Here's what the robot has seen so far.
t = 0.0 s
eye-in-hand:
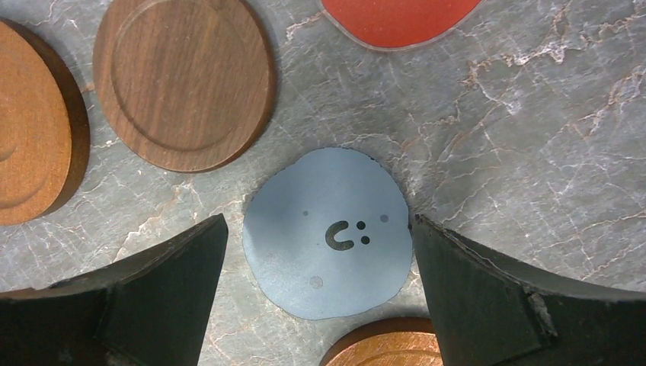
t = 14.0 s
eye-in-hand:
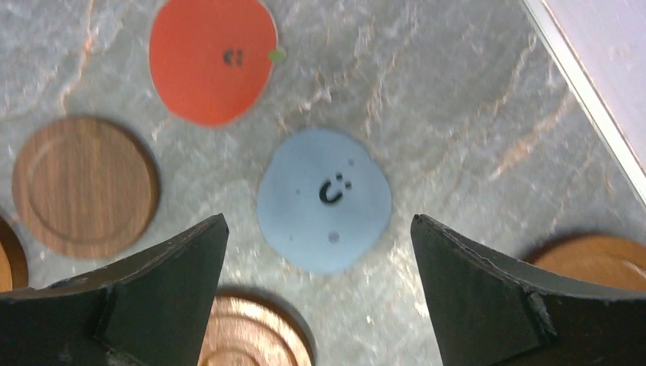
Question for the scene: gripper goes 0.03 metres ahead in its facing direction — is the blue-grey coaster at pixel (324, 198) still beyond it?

yes

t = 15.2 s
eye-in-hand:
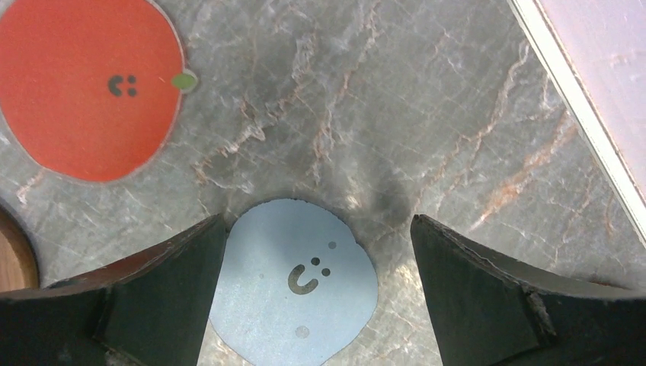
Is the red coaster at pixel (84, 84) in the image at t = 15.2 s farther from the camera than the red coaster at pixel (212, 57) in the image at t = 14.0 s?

no

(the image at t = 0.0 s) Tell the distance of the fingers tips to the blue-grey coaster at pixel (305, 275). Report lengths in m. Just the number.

0.034

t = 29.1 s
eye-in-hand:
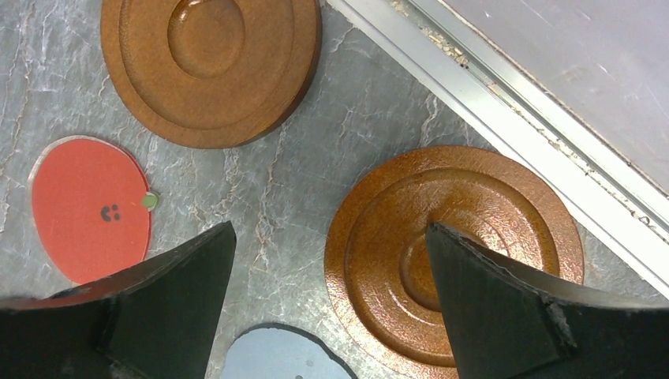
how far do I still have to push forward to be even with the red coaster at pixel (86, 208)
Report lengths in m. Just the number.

0.031

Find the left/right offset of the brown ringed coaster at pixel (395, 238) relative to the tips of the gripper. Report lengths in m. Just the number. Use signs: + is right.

+0.030

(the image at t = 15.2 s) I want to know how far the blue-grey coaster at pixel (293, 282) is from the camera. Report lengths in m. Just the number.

0.159

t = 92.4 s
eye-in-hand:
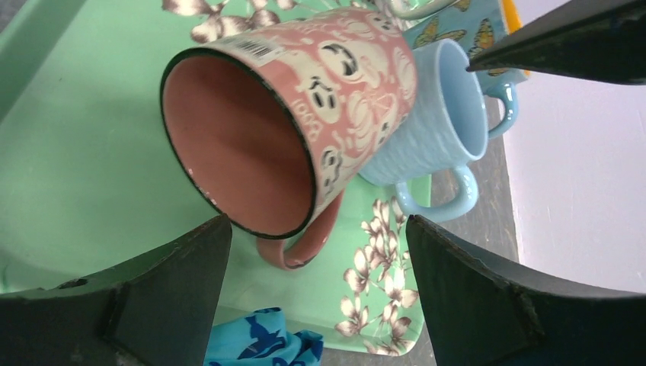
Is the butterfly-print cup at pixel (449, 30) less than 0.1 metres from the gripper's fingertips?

no

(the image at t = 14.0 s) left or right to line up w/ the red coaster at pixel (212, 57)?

left

